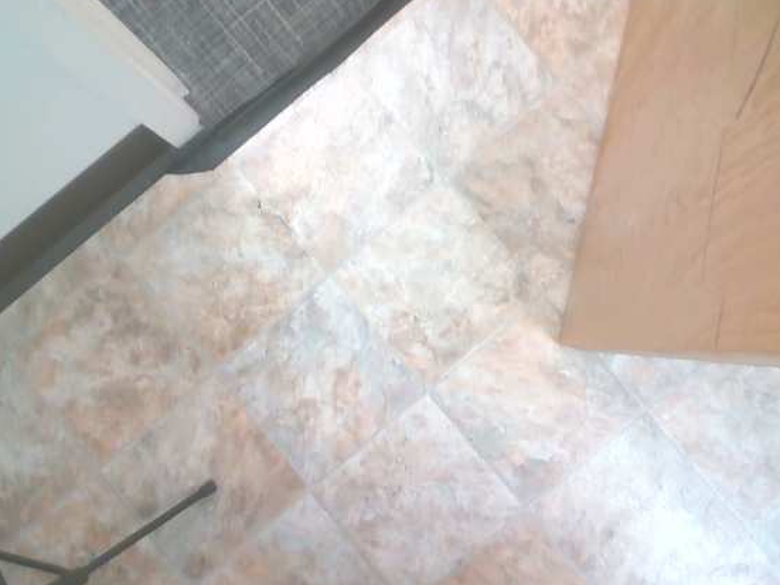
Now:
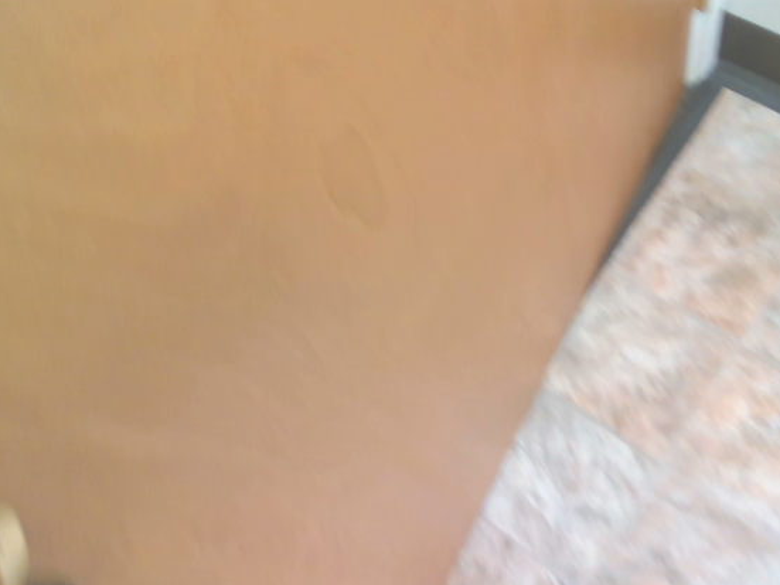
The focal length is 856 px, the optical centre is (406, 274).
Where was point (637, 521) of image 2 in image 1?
[521, 132]
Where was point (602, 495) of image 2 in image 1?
[495, 99]
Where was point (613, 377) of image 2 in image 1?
out of view
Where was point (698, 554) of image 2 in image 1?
[568, 174]
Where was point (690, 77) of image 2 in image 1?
out of view
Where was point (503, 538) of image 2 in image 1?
[386, 118]
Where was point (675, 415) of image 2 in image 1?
[592, 40]
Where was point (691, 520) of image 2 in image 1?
[572, 142]
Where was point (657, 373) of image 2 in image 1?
out of view
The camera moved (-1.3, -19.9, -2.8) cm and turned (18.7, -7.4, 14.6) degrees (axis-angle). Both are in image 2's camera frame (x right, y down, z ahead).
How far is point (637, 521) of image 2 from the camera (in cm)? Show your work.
Match in image 1: (521, 132)
Lens distortion: small
Without the rotation = (521, 132) rotated by (-18.7, 7.4, -14.6) degrees = (630, 372)
Parallax in y = 372 − 521 = -149 px
Pixels from centre = 372 − 274 = 98 px
Depth = (focal length × move down − pixels from centre × move ahead) / parallax = (856 × (-19.9) − 98 × (-2.8)) / (-149) = (-17034.4 − (-274.4)) / (-149) = -16760 / (-149) = 112.5 cm
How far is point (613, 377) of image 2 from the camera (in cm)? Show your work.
Match in image 1: out of view, so can't triangulate
Depth by eye ≈ 120.8 cm
